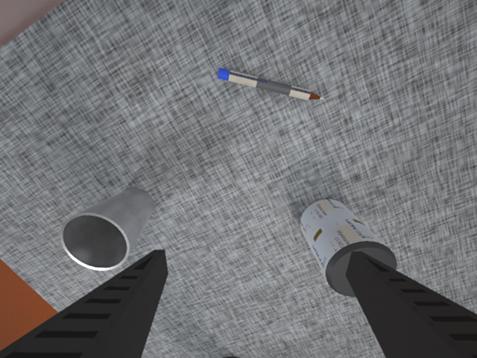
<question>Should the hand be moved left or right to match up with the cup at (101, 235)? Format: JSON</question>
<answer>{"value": "left"}</answer>
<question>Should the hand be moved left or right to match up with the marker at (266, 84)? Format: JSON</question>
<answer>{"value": "right"}</answer>
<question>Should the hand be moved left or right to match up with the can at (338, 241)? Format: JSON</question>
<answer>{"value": "right"}</answer>
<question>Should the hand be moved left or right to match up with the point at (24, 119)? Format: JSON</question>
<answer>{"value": "left"}</answer>
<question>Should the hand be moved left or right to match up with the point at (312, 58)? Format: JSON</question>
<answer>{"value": "right"}</answer>
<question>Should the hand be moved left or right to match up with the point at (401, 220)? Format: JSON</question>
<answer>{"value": "right"}</answer>
